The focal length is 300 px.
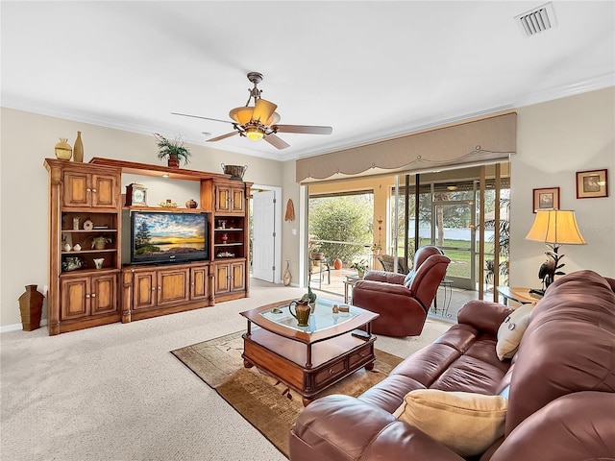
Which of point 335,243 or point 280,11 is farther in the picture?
point 335,243

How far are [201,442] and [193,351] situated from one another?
138 cm

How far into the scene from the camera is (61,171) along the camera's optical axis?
3.55 metres

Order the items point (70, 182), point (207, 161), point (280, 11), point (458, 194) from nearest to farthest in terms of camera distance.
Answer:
point (280, 11) → point (70, 182) → point (458, 194) → point (207, 161)

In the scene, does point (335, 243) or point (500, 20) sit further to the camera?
point (335, 243)

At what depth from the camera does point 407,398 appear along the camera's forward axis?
1051 millimetres

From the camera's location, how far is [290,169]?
251 inches

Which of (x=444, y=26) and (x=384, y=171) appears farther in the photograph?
(x=384, y=171)

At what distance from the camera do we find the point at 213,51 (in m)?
2.56

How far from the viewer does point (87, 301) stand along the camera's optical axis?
377cm

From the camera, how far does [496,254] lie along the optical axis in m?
3.93

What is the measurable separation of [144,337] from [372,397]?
303 cm

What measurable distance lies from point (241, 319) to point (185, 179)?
8.11ft

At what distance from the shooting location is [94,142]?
4.22 m

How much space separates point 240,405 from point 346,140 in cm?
426

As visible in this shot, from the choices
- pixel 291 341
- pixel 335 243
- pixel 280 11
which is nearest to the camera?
pixel 280 11

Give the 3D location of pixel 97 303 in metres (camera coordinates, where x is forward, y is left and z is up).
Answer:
(3.85, 2.68, -0.94)

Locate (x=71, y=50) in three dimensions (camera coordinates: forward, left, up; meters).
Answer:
(2.57, 2.01, 1.53)

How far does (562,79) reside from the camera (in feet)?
9.94

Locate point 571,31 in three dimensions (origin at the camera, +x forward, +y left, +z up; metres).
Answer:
(2.28, -1.99, 1.50)

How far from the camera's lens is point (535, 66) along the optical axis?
2.80 metres

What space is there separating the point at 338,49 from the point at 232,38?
2.86 ft

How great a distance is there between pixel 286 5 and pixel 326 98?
1.54m
